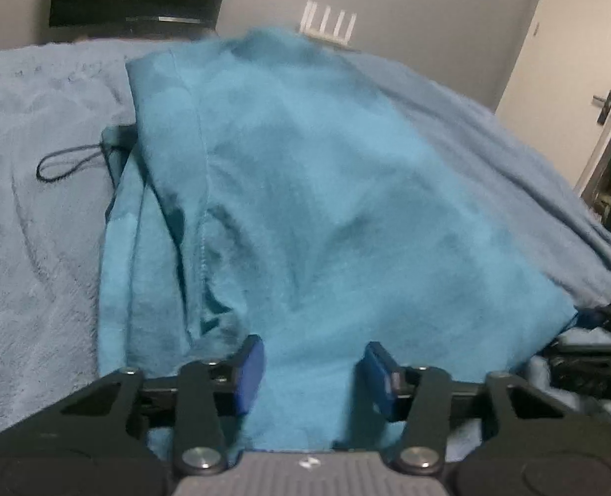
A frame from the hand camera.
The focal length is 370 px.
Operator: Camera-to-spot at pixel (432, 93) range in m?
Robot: 0.73 metres
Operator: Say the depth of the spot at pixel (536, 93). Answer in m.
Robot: 2.15 metres
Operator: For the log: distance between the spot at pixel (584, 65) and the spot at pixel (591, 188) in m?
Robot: 1.09 metres
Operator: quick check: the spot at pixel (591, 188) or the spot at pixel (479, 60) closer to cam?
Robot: the spot at pixel (591, 188)
